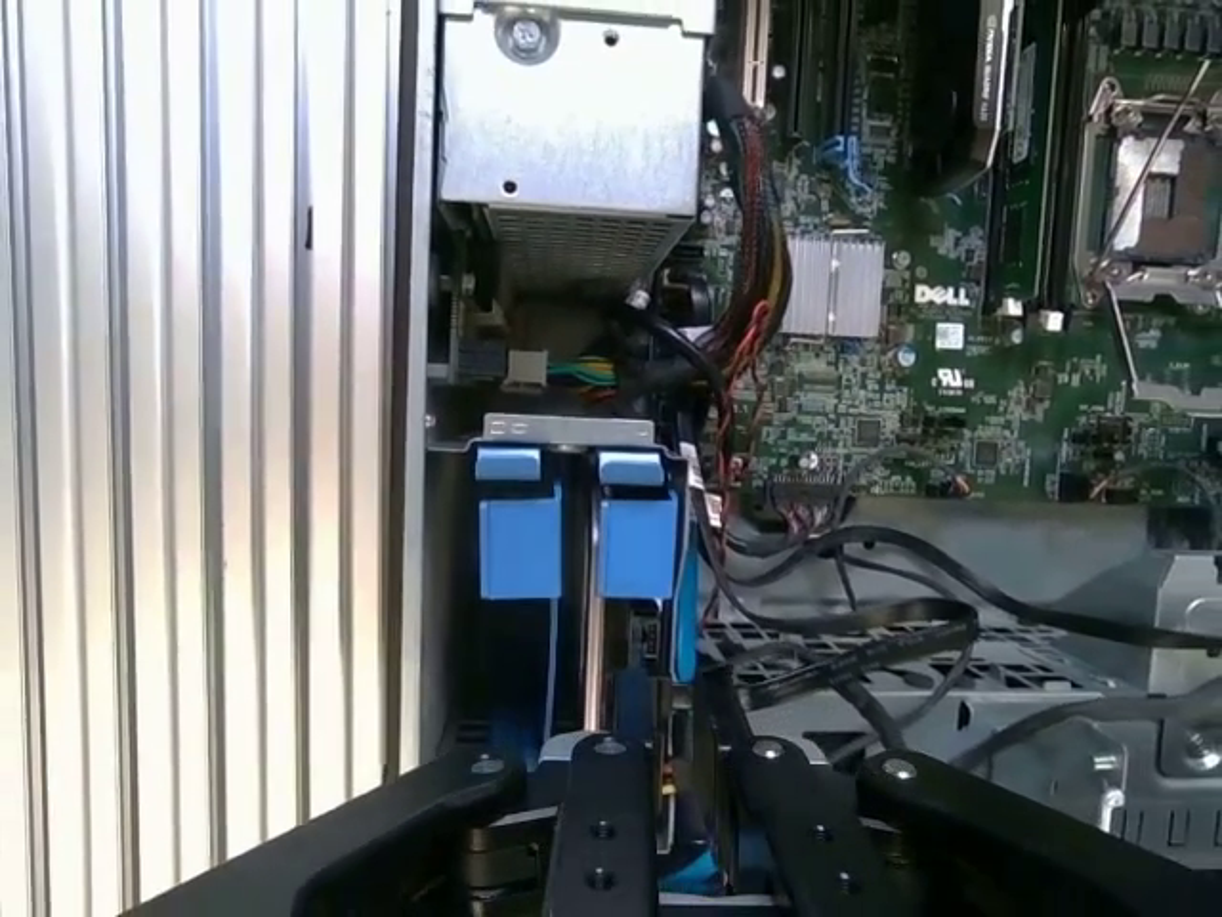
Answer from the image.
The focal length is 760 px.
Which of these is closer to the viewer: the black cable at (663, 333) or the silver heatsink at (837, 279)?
The black cable
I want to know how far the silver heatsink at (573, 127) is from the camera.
7.1 inches
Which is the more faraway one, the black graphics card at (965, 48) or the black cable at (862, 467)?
The black cable
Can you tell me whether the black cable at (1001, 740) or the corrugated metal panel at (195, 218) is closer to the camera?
The black cable
